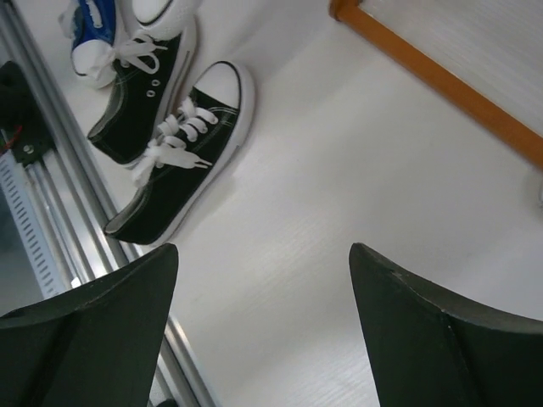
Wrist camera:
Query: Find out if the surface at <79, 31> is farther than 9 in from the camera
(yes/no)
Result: yes
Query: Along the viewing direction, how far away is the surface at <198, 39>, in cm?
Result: 46.4 cm
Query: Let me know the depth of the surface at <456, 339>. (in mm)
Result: 67 mm
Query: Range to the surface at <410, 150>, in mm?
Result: 356 mm
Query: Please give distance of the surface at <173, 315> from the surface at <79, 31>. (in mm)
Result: 422 mm
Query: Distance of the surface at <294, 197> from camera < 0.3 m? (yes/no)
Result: no
